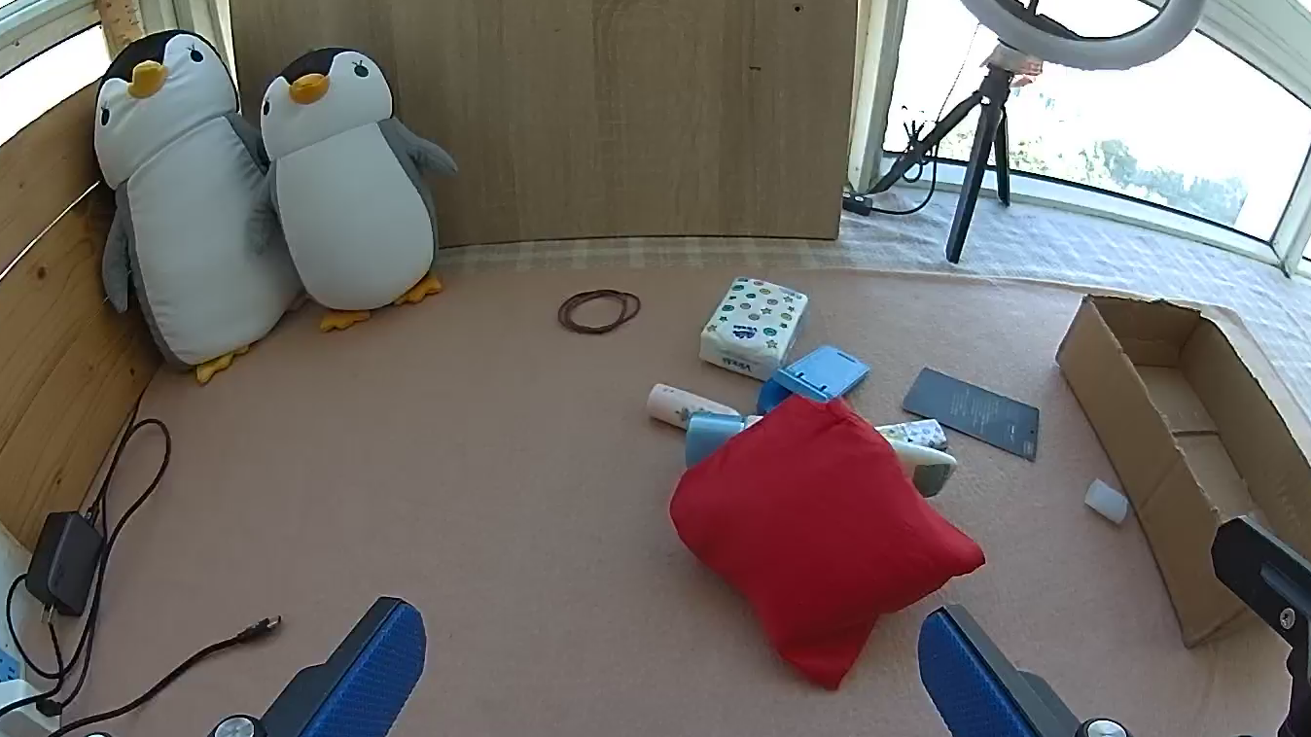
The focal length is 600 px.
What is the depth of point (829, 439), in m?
0.267
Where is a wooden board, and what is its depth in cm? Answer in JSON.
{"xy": [543, 17], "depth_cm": 38.6}
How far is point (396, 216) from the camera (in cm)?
39.5
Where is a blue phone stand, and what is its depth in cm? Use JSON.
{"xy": [815, 378], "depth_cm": 36.3}
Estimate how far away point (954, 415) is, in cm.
36.8
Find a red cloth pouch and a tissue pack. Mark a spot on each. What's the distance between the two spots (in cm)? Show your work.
Red cloth pouch: at (821, 527), depth ≈ 25.4 cm
Tissue pack: at (752, 327), depth ≈ 38.0 cm
Offset in the image plane ≈ 10.9 cm
Depth offset = 38.0 - 25.4 = 12.6 cm
Straight-line distance = √(offset in the image plane² + depth offset²) = √(10.9² + 12.6²) = 16.7 cm
